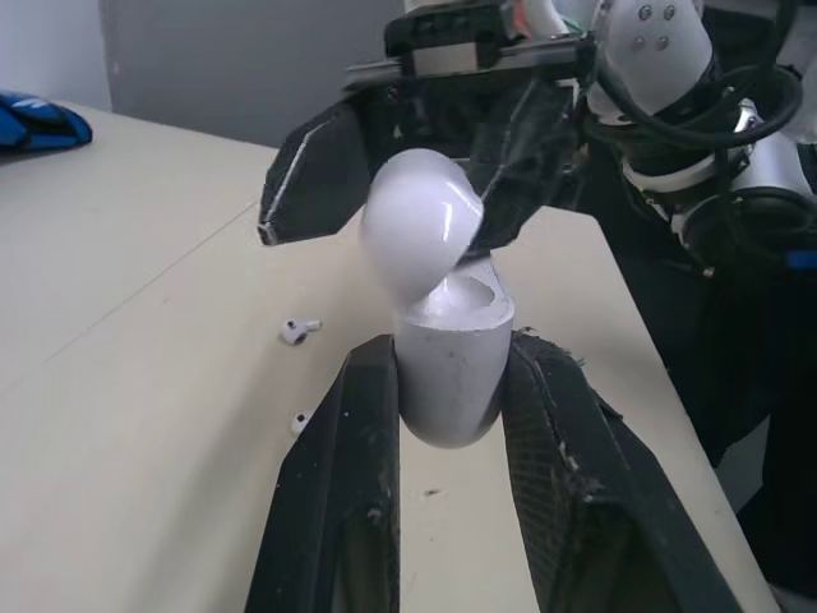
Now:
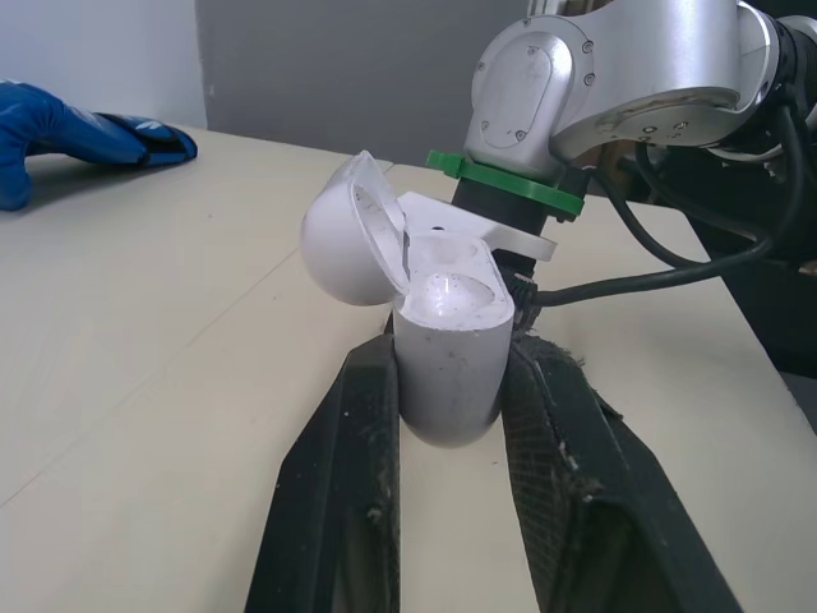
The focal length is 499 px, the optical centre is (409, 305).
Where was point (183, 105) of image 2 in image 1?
[81, 82]
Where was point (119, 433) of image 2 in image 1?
out of view
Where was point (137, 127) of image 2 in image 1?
[14, 104]
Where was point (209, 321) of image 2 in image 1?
[87, 328]
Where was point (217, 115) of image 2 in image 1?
[123, 96]
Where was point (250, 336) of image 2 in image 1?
[133, 345]
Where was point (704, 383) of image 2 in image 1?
[603, 390]
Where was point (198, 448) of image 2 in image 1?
[56, 477]
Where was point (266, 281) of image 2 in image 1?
[157, 283]
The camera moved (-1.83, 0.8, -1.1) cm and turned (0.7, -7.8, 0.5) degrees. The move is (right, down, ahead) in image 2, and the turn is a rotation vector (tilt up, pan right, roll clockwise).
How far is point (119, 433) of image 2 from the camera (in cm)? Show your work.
Match in image 1: out of view, so can't triangulate
Depth by eye: about 23.4 cm
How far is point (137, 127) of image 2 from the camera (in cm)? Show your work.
Match in image 1: (14, 104)
Lens distortion: too large to triangulate
Depth by eye: about 51.7 cm
